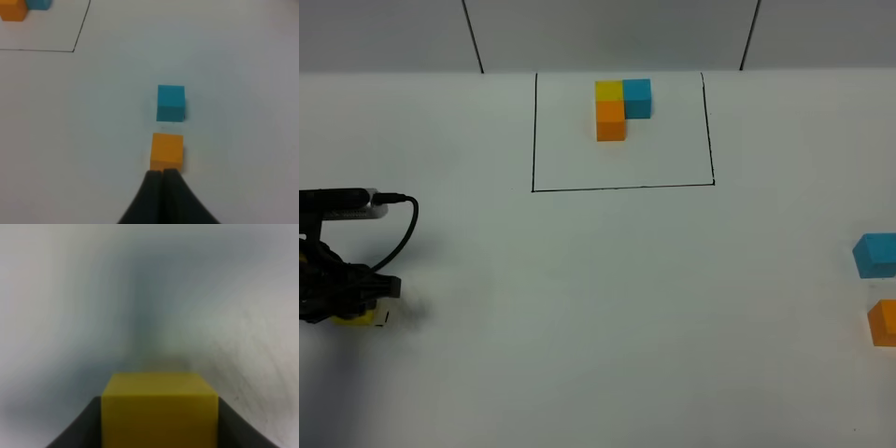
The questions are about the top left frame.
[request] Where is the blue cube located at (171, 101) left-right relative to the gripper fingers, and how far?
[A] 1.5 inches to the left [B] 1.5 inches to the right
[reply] B
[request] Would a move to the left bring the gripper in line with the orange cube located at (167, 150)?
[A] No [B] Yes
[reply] A
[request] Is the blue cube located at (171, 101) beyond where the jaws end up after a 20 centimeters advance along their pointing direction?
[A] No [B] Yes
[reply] B
